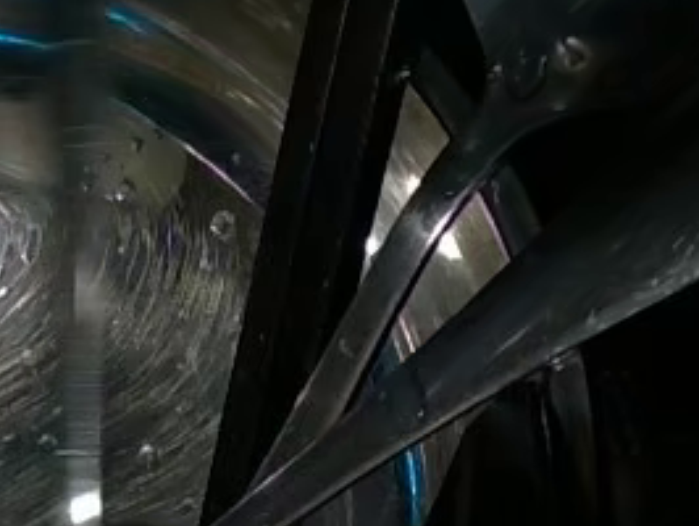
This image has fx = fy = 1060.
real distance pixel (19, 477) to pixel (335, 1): 3.7 inches
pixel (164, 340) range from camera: 6.4 inches
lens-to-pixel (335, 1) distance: 4.2 inches
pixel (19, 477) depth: 6.4 inches
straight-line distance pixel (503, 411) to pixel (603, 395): 0.3 inches
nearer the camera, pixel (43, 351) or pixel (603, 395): pixel (603, 395)
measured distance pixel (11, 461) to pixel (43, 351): 0.7 inches
